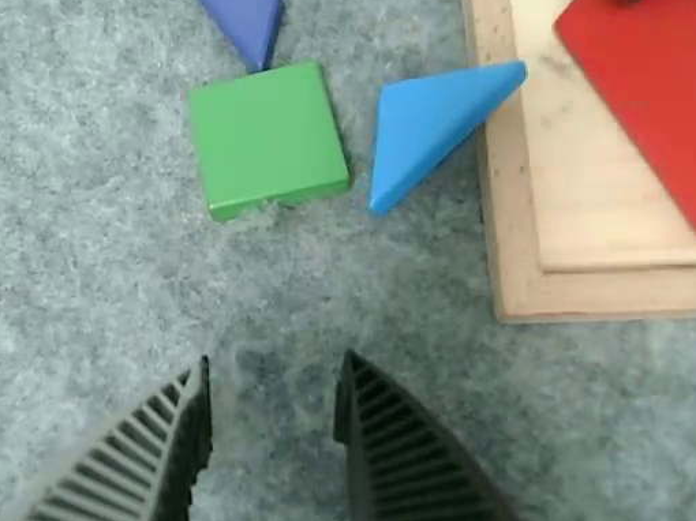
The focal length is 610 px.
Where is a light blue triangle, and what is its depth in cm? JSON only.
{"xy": [436, 113], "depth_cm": 14.6}
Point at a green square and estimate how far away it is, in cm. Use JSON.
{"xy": [265, 137], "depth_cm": 15.4}
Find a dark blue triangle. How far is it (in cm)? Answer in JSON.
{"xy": [238, 4], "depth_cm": 16.5}
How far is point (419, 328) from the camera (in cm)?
15.1
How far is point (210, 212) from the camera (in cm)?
15.4
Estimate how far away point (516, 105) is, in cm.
15.2
